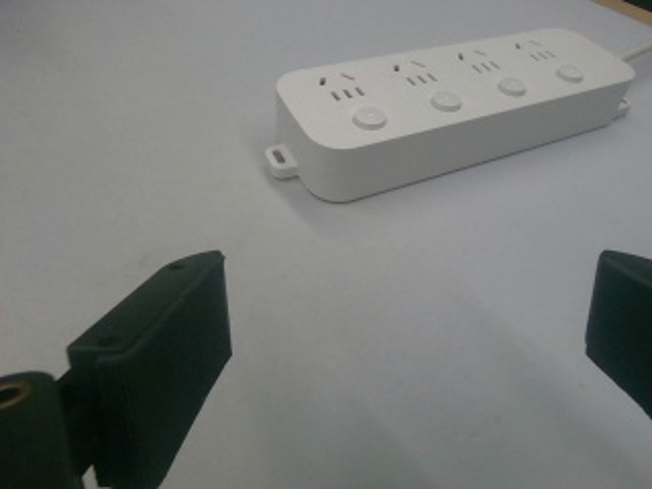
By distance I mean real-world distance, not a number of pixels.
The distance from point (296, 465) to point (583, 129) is 0.238 metres.
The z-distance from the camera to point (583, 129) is 0.249 metres.
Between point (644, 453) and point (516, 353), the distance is 0.050 metres.
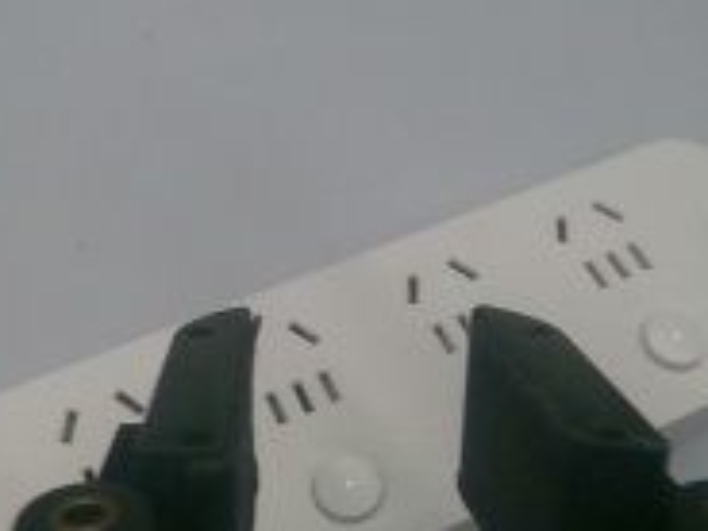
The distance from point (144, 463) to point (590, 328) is 0.146 metres.
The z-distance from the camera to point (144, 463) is 0.072 metres.
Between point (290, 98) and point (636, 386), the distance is 0.139 metres.
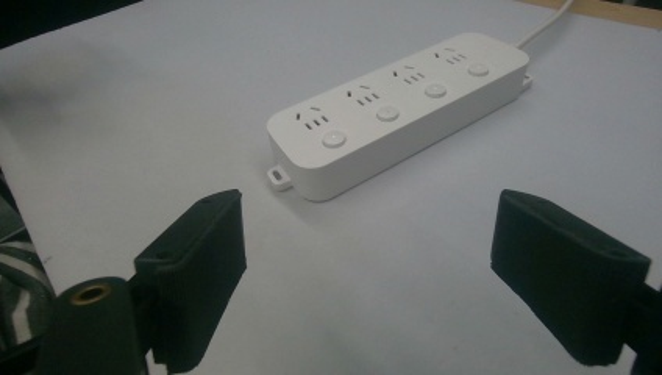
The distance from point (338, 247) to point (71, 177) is 0.222 metres.
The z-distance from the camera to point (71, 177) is 0.264 metres.
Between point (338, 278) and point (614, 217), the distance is 0.164 metres.
